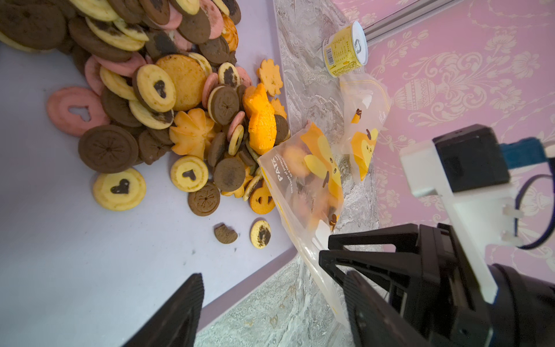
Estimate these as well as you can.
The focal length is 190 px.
[INFO] required lateral move for the tray at x=93, y=265: left
[INFO] the tray at x=93, y=265 along-axis offset from the gripper tips: 26 millimetres
[INFO] the yellow can at x=345, y=47 alignment move from the tool axis: 131 millimetres right, 116 millimetres up
[INFO] the ziploc bag at x=367, y=100 sideways correction: 185 millimetres right
[INFO] remaining stroke from the jaw tips to the ziploc bag at x=367, y=100: 346 millimetres
[INFO] Up/down (gripper camera) from the tool axis to the ziploc bag at x=367, y=100: up
[INFO] the yellow can at x=345, y=47 distance from lens: 359 millimetres
